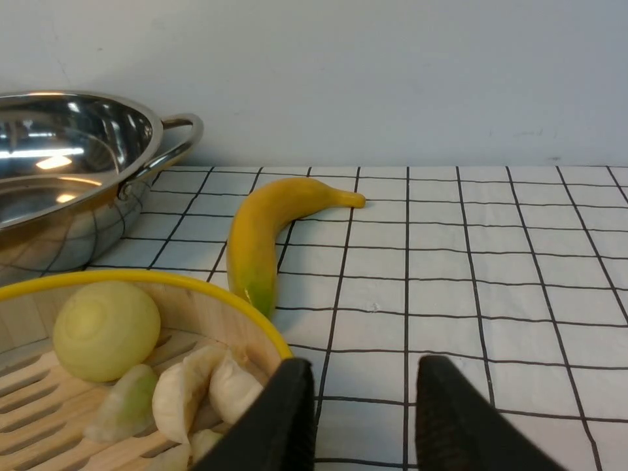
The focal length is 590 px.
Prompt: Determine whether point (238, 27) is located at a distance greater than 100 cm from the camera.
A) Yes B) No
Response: B) No

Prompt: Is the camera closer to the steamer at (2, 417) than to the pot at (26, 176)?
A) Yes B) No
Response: A) Yes

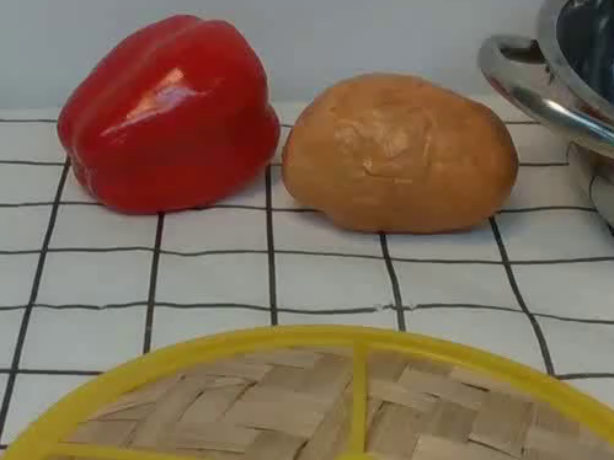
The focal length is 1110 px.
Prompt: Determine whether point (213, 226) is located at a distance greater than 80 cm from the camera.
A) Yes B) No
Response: B) No

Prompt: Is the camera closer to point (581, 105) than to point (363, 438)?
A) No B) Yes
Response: A) No

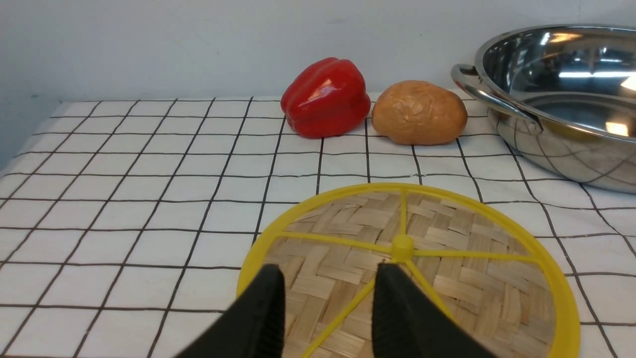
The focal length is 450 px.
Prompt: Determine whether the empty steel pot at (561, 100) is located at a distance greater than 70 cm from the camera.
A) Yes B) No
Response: B) No

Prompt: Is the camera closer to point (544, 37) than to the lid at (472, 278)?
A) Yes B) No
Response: B) No

